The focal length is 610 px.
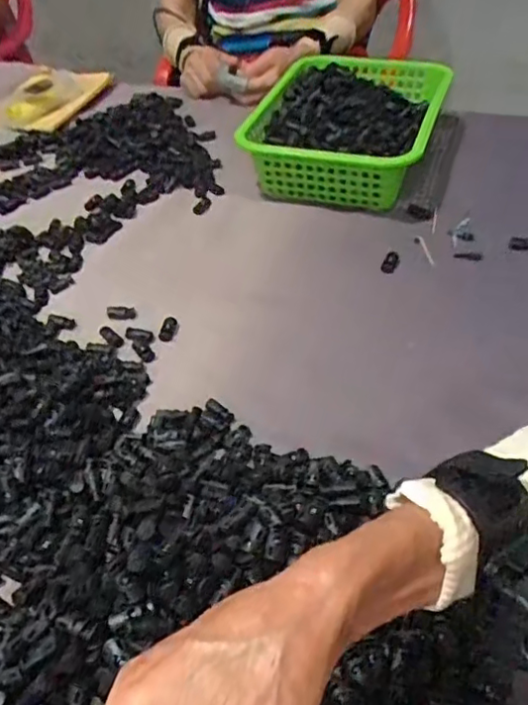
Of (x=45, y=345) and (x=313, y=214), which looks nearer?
(x=45, y=345)

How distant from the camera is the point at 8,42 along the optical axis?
1.453 m

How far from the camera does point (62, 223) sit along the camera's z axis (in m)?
0.762

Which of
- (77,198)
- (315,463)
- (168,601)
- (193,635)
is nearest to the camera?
(193,635)

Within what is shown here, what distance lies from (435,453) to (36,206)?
1.931ft

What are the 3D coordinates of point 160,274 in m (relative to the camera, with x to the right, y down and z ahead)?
(-0.114, -0.084, 0.692)

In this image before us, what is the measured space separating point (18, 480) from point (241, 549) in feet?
0.592

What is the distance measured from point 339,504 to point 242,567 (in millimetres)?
88

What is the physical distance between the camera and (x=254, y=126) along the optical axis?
0.785 metres

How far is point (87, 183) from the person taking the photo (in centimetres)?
84.6

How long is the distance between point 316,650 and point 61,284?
558 millimetres

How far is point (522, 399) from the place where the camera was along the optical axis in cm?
54.3

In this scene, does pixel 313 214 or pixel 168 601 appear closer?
pixel 168 601

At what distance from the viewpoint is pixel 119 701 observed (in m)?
0.195

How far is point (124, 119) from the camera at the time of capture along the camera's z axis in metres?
0.940

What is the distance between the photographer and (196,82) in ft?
3.344

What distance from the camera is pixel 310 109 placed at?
2.702ft

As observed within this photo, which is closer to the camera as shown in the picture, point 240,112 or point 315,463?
point 315,463

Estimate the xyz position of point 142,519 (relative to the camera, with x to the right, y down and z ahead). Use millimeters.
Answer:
(-81, 111, 397)

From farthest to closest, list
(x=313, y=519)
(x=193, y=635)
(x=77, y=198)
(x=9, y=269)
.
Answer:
(x=77, y=198) > (x=9, y=269) > (x=313, y=519) > (x=193, y=635)

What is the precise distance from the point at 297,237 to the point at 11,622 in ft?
1.692

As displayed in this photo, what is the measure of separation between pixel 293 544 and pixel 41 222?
56.0 cm

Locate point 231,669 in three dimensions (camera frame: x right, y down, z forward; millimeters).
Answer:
(-11, 105, 192)
